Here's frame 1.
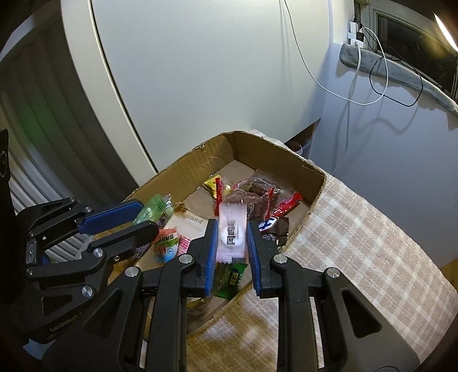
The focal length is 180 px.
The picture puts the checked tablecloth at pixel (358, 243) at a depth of 7.0 inches.
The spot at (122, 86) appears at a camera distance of 7.0 inches.
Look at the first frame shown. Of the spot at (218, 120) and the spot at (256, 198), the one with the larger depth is the spot at (218, 120).
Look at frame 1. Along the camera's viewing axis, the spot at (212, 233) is 3.9 inches out.
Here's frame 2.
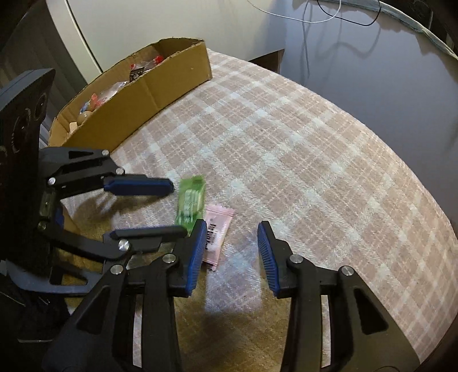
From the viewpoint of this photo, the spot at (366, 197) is 4.8 inches away.
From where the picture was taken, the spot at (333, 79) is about 18.7 inches away.
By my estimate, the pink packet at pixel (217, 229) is 5.1 inches from the camera.
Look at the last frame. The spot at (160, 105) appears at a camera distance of 8.0 inches.
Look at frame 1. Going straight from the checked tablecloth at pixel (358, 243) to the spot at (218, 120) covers 12.3 inches.
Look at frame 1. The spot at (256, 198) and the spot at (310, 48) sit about 18.3 inches from each other.
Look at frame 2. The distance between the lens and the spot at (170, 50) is 9.9 inches.
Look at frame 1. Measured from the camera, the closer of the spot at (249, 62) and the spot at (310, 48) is the spot at (249, 62).
